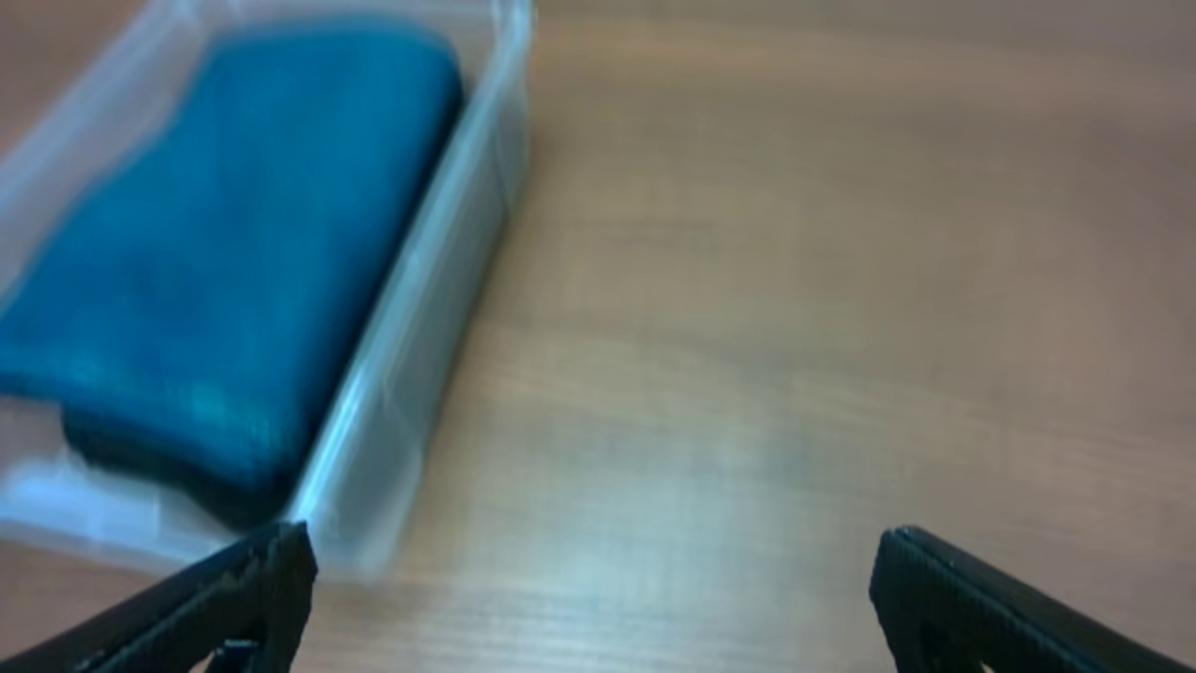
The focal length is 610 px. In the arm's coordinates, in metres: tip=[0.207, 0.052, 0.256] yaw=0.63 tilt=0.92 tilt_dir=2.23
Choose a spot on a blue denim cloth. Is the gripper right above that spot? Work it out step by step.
Blue denim cloth: pixel (184, 316)
Spot straight below the gripper: (618, 628)
Error right in the picture: about -0.216 m
Error up in the picture: about 0.138 m
Picture right, in the arm's axes = (cos(yaw), sin(yaw)) = (cos(0.63), sin(0.63)) = (0.808, 0.589)
Picture up, in the arm's axes = (-sin(yaw), cos(yaw)) = (-0.589, 0.808)
Move = error right * picture right + error up * picture up = -0.216 * (0.808, 0.589) + 0.138 * (-0.589, 0.808) = (-0.256, -0.016) m
Goal = tip + move = (0.207, 0.052) + (-0.256, -0.016) = (-0.049, 0.036) m
Distance to move = sqrt((-0.256)^2 + (-0.016)^2) = 0.256 m
Lined up (within 0.02 m)? 0.256 >= 0.02, so no
